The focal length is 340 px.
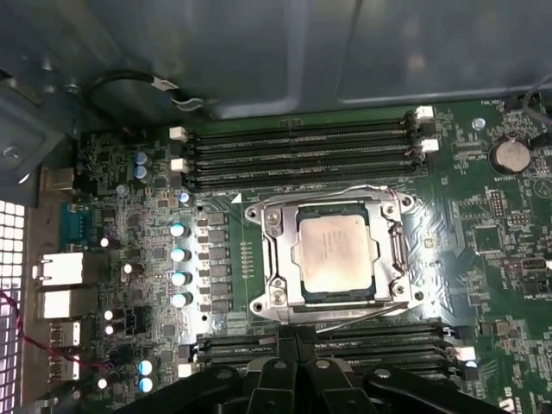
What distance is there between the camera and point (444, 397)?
91mm

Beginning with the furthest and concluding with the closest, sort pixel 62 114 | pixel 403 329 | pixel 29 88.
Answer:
1. pixel 403 329
2. pixel 62 114
3. pixel 29 88

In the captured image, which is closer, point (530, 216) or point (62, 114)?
point (62, 114)

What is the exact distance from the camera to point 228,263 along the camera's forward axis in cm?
20.6

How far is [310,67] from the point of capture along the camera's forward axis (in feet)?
0.576

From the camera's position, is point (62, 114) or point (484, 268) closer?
point (62, 114)

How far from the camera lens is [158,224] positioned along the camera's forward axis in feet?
0.698

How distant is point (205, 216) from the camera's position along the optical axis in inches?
8.34

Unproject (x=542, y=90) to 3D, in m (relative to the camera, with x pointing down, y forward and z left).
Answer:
(-0.076, 0.213, -0.169)

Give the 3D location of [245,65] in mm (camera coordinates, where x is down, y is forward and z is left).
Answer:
(-74, 175, 15)

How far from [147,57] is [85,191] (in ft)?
0.306

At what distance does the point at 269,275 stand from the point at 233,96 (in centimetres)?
10.8

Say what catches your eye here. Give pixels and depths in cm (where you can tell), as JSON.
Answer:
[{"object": "green circuit board", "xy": [482, 224], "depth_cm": 20.4}, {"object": "thin wire locking lever", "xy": [378, 313]}, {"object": "cpu cover", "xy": [273, 260], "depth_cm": 20.2}]

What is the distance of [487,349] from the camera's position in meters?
0.193

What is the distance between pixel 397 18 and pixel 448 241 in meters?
0.127

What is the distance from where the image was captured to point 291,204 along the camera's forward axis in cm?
20.8

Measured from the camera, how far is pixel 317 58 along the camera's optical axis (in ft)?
0.553

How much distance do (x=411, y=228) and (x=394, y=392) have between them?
4.89 inches
